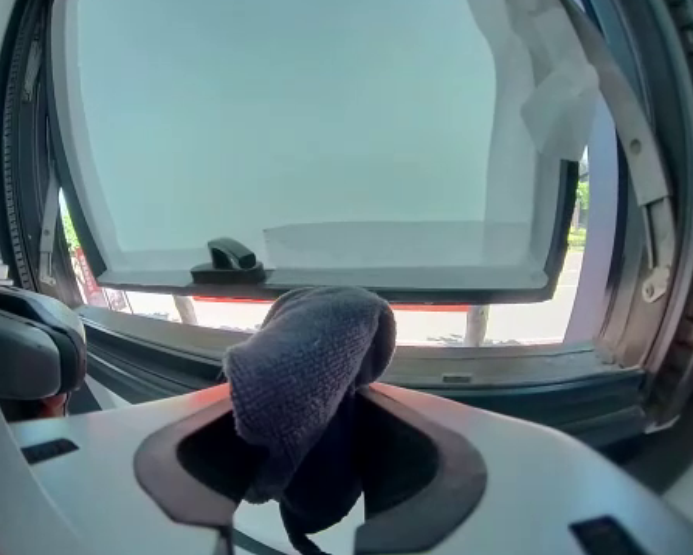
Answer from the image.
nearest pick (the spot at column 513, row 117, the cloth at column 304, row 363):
The cloth at column 304, row 363
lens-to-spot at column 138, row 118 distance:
9.1 inches
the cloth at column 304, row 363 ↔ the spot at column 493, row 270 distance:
10.1 inches
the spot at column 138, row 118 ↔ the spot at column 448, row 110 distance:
16.8 inches
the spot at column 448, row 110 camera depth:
7.6 inches
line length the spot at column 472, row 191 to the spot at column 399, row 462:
9.6 inches
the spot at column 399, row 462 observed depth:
2.8 inches
